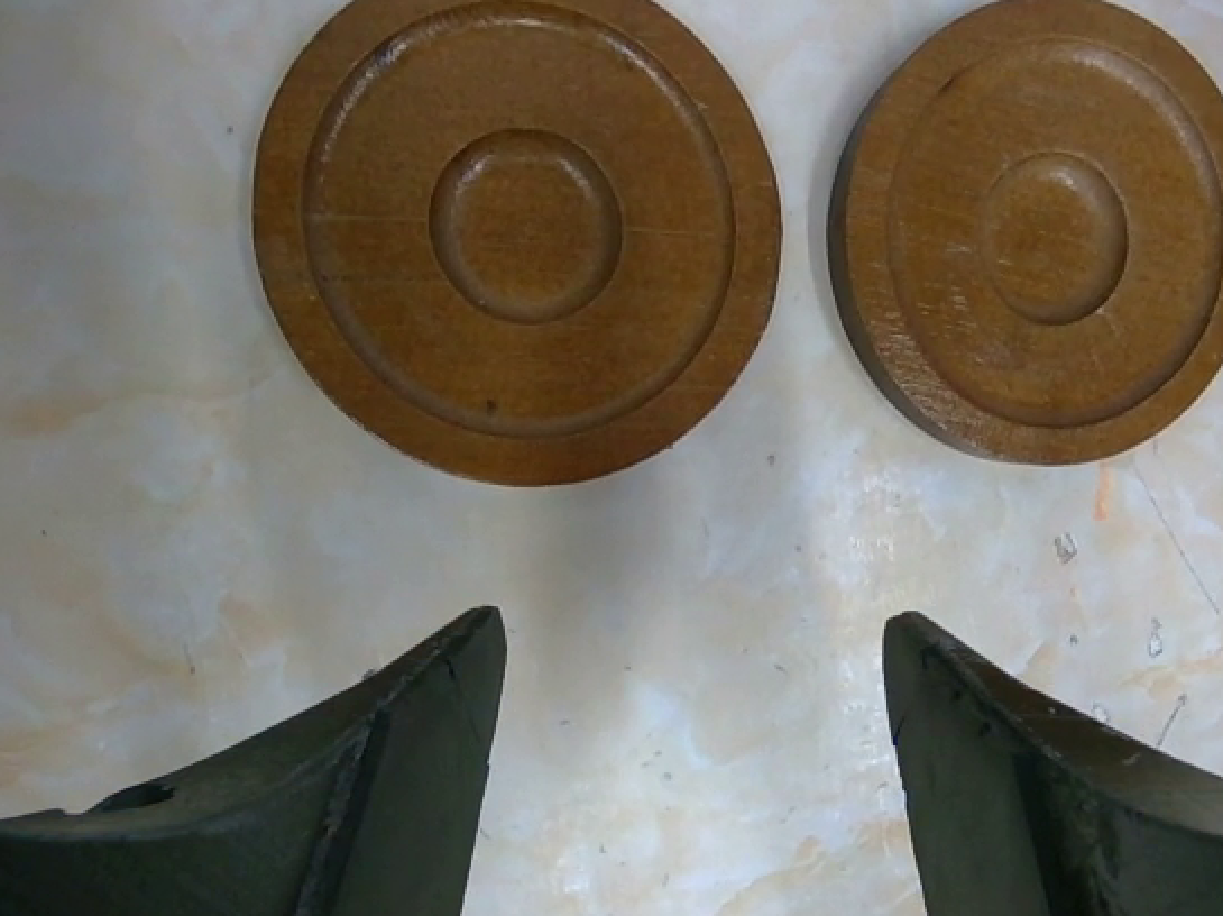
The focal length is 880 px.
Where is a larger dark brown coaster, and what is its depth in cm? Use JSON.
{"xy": [515, 189], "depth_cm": 18.7}
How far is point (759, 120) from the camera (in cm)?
20.1
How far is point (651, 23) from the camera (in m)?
0.185
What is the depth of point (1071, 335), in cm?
21.2
